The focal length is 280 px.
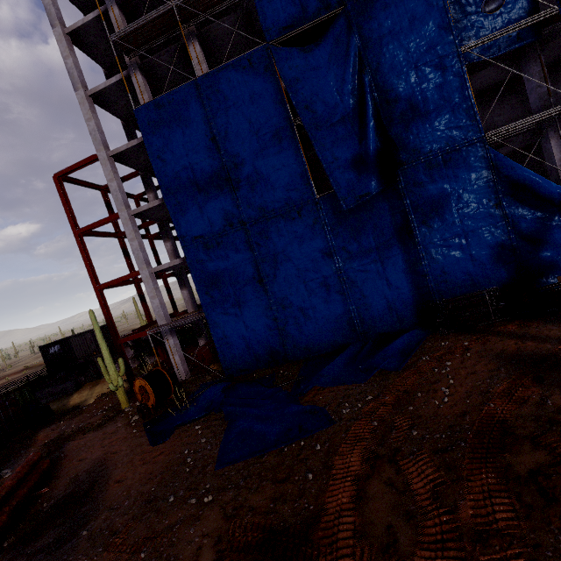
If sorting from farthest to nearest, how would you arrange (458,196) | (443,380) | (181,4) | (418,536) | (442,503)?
(181,4) > (458,196) > (443,380) > (442,503) > (418,536)

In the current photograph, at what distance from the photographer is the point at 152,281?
1859 cm

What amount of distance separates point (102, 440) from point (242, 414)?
7841 millimetres

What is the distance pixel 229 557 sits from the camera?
5.83m

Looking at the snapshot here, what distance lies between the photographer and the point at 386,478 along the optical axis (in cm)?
649

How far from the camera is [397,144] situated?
1350cm

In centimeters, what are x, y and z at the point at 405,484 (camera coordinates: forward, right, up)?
(618, 275, -449)

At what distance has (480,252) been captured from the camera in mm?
13438

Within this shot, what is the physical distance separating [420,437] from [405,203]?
1047cm

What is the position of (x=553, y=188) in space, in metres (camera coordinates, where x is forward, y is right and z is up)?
(12.15, 11.83, 3.97)

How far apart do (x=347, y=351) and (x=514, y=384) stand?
6.72 m

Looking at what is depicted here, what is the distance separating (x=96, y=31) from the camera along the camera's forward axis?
60.0 ft

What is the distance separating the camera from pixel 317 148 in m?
13.8

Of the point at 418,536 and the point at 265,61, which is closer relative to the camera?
the point at 418,536

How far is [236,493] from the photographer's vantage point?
7426 millimetres

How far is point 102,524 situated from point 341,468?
7011 millimetres

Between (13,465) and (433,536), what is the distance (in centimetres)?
1899

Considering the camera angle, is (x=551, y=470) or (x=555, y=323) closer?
(x=551, y=470)

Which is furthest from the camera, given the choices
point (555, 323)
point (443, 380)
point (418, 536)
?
point (555, 323)

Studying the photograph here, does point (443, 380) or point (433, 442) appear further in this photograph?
point (443, 380)

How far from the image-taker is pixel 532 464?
222 inches

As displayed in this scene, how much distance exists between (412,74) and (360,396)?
14.5m

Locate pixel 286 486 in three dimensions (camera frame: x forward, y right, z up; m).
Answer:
(7.28, 0.15, -5.33)
